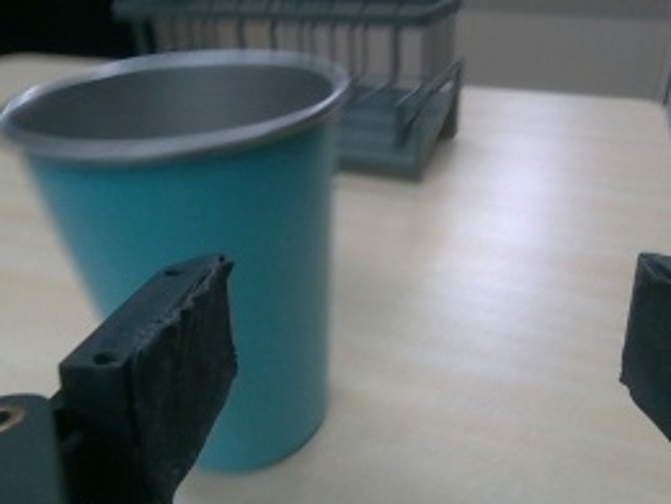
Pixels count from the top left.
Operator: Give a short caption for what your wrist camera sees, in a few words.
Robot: Gripper near a cup and rack on a table
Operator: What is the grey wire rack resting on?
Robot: The grey wire rack is resting on a light wooden table.
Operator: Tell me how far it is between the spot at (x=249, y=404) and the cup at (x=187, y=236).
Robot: approximately 5.9 cm
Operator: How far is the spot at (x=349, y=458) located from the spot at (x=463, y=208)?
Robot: approximately 18.9 cm
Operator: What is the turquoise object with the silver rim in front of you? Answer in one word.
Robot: Cup
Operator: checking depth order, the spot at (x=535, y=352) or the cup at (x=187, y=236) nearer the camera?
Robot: the cup at (x=187, y=236)
